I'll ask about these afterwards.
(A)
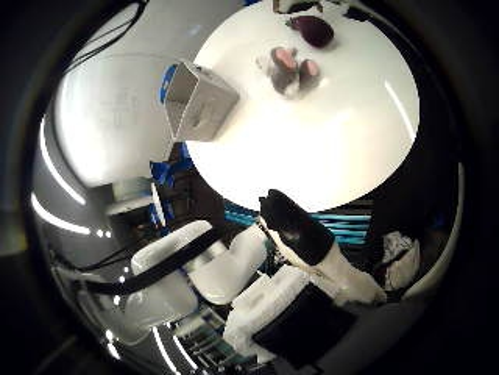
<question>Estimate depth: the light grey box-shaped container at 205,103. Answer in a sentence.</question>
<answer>Along the camera's viewing axis, the light grey box-shaped container at 205,103 is 11.7in out.</answer>
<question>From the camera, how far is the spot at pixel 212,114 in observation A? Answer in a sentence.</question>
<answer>The spot at pixel 212,114 in observation A appears at a camera distance of 13.9in.</answer>
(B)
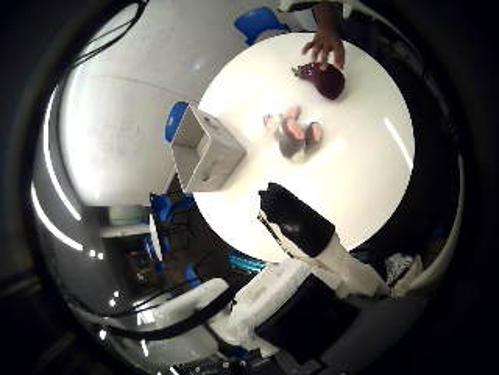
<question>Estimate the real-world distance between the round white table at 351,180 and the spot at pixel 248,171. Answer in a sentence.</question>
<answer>The distance separating the round white table at 351,180 and the spot at pixel 248,171 is roughly 12.4in.</answer>
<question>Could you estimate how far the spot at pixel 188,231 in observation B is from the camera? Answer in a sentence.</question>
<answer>Along the camera's viewing axis, the spot at pixel 188,231 in observation B is 90.4in out.</answer>
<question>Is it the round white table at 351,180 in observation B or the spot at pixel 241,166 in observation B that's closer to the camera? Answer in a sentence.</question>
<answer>Of the round white table at 351,180 in observation B and the spot at pixel 241,166 in observation B, the shallower in depth is the round white table at 351,180 in observation B.</answer>
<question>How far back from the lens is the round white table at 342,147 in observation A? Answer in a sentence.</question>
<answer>Seen from the camera, the round white table at 342,147 in observation A lies at a depth of 8.1in.</answer>
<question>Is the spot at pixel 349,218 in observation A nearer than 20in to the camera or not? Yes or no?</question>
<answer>yes</answer>
